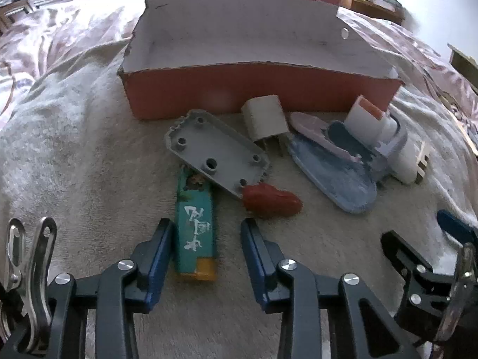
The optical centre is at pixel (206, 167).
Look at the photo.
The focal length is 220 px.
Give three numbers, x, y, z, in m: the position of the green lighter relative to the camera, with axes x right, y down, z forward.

[-0.007, 0.030, 0.115]

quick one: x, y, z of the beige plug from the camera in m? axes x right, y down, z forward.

[0.040, -0.033, 0.142]

